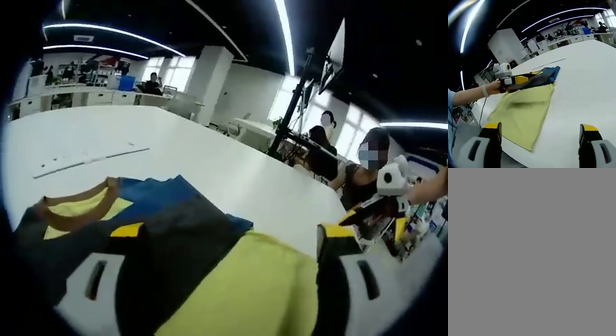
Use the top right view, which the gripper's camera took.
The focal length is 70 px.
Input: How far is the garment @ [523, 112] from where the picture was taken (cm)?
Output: around 24.1 centimeters
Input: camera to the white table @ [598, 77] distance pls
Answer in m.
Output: around 0.171 meters
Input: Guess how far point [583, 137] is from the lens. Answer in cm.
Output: around 5.5 centimeters
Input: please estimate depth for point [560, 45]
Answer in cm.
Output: around 389.3 centimeters
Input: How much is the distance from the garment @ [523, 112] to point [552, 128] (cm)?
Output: around 12.4 centimeters
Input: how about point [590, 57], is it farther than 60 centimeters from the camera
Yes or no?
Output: no
